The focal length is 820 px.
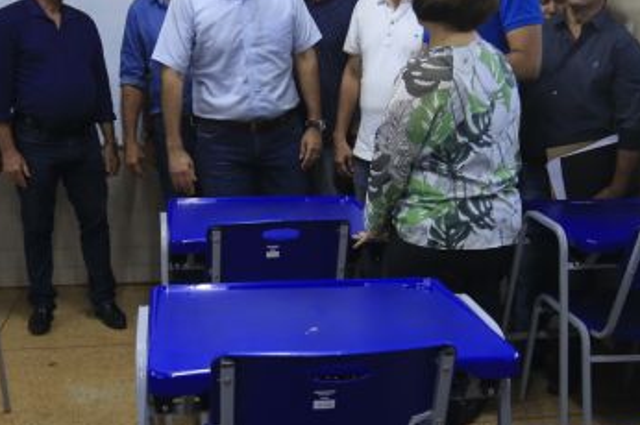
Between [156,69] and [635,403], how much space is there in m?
2.59

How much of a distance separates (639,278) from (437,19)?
1074 millimetres

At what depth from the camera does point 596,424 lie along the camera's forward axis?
9.60 ft

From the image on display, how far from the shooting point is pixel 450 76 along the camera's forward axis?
1.91m

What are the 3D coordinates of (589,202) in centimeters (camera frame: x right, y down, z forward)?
(94, -3, 290)

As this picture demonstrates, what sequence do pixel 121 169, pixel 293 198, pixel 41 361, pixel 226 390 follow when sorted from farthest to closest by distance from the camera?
pixel 121 169, pixel 41 361, pixel 293 198, pixel 226 390

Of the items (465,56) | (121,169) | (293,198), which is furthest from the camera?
(121,169)

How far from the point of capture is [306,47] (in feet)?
11.2

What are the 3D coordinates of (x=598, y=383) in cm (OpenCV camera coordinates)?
(113, 70, 328)

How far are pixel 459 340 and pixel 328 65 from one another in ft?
7.81

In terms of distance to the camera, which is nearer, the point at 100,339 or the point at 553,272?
the point at 553,272

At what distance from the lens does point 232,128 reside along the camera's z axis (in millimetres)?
3435

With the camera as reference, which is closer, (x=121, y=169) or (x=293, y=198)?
(x=293, y=198)

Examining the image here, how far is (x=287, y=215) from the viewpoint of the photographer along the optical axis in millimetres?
2569

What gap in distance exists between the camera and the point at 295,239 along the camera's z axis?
7.62ft

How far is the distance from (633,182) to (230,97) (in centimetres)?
171

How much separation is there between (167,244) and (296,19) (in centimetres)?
141

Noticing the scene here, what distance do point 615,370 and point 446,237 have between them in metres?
1.70

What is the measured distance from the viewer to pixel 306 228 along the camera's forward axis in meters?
2.32

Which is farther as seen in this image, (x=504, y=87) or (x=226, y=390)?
(x=504, y=87)

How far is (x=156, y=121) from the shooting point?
4047mm

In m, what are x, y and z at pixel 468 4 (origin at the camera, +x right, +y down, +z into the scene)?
(0.33, -0.46, 1.92)

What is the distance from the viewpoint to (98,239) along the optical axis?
3985mm
